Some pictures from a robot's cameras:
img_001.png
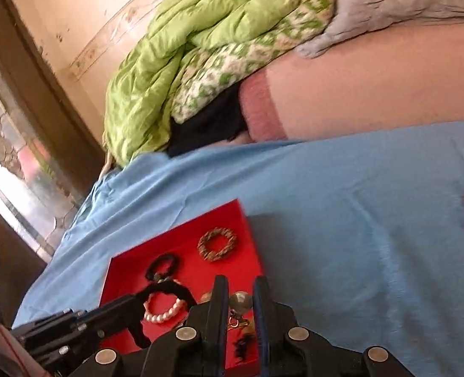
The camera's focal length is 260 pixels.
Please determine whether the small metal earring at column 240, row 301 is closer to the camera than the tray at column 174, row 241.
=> yes
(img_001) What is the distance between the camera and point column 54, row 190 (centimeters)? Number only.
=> 97.4
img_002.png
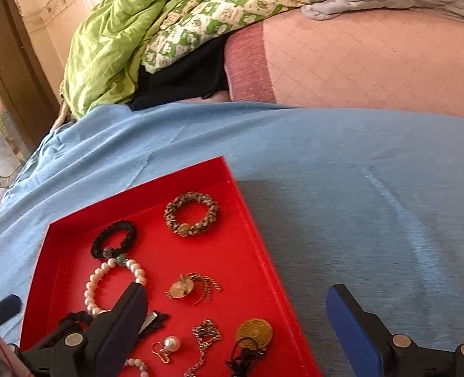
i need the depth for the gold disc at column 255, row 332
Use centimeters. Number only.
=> 15.6
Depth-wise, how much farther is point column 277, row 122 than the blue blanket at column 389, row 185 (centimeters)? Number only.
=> 16.5
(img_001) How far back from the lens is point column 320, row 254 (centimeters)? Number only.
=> 27.5
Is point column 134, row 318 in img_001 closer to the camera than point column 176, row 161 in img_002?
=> yes
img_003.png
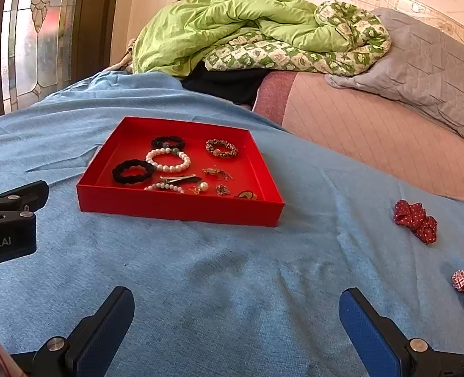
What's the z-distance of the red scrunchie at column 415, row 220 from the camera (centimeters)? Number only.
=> 34.1
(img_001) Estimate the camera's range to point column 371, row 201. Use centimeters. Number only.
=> 29.8
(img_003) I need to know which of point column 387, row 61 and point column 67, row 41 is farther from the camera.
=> point column 67, row 41
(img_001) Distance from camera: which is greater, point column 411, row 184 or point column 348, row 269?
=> point column 411, row 184
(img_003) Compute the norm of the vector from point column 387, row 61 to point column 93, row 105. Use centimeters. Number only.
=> 76.2
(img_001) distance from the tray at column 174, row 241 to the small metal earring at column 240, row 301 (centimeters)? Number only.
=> 29.8
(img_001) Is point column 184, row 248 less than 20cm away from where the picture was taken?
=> no
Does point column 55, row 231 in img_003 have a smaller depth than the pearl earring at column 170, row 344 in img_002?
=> no
